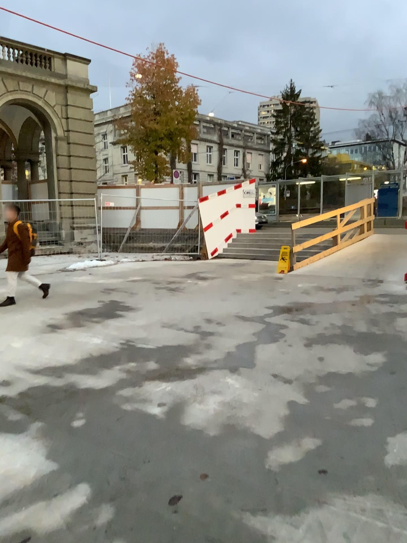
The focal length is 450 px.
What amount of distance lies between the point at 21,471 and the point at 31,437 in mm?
396

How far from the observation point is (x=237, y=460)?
2609 millimetres

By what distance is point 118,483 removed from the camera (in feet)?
8.00

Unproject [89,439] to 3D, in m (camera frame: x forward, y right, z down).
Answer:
(2.92, -0.74, 1.12)

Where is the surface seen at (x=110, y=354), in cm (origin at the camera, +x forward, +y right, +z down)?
(466, -96, 92)

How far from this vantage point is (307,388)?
3.60 metres

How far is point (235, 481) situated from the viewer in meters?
2.41

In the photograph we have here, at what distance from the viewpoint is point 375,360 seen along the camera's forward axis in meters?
4.11

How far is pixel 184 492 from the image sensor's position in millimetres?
2340

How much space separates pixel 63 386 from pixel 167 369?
0.93m

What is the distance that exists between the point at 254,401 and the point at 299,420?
436mm

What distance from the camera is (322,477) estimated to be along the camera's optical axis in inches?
95.0

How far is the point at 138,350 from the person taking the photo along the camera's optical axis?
477 centimetres

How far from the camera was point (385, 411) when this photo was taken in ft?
10.3

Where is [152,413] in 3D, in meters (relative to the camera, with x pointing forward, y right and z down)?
(3.25, -0.36, 1.07)
